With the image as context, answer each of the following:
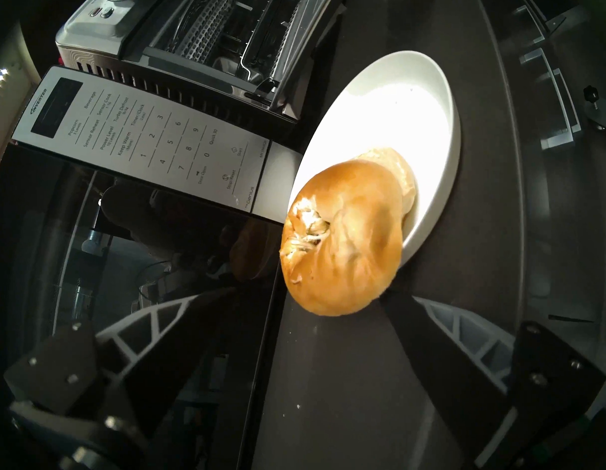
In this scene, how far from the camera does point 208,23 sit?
1.196 feet

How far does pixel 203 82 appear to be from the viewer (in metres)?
0.246

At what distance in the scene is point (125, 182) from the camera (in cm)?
19.4

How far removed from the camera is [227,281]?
0.225 metres

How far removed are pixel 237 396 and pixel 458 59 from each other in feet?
1.041

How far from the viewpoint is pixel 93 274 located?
0.581 feet

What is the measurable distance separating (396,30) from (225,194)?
22.2 centimetres

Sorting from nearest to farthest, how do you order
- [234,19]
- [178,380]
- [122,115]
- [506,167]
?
1. [178,380]
2. [506,167]
3. [122,115]
4. [234,19]

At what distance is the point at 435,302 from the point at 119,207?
9.28 inches

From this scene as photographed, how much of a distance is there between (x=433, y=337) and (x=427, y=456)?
0.059 m

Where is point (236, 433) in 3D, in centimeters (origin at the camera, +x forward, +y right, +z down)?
(21.3, -6.5, 19.4)

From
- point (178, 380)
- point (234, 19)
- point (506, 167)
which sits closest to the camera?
point (178, 380)

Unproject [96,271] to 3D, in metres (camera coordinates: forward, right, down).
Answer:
(0.178, -0.170, 0.030)

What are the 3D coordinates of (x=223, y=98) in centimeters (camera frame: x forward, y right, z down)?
(26.1, -9.1, -15.6)

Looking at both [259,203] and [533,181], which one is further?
[259,203]

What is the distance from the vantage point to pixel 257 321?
0.234m

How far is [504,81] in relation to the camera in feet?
0.306

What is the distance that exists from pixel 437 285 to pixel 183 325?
0.105 meters

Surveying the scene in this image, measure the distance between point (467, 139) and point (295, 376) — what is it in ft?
0.671

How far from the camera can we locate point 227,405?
0.214 metres

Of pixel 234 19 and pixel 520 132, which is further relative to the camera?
pixel 234 19

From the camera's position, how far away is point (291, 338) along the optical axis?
0.218 m

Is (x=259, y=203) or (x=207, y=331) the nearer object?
(x=207, y=331)
